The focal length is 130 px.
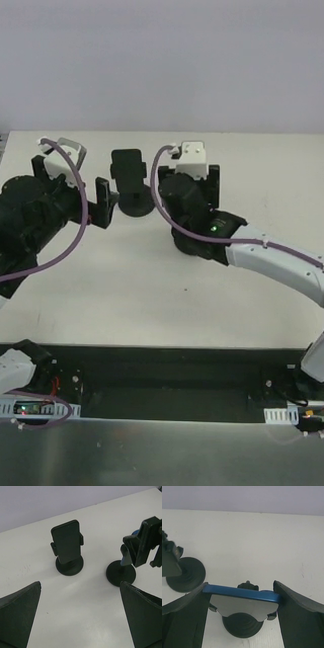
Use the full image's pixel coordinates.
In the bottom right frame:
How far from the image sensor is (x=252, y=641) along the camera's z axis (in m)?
0.333

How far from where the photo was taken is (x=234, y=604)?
0.132 meters

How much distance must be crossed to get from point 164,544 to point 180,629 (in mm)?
170

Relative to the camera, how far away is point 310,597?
402 mm

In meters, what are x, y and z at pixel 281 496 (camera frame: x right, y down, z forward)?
(0.145, -0.265, 0.495)

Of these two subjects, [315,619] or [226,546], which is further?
[226,546]

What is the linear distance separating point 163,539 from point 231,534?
27.7 cm

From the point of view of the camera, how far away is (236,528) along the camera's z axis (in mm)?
500

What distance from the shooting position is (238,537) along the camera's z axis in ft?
1.581

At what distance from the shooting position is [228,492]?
471mm

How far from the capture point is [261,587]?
1.319ft

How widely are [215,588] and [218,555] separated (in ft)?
1.111

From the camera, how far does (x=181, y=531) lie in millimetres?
471

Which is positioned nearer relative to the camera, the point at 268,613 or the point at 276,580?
the point at 268,613

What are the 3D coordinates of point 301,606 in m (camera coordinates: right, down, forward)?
(0.035, 0.024, 0.078)

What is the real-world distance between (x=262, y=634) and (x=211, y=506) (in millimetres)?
485

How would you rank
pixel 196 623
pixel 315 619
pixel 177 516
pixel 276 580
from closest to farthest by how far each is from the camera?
1. pixel 315 619
2. pixel 196 623
3. pixel 276 580
4. pixel 177 516
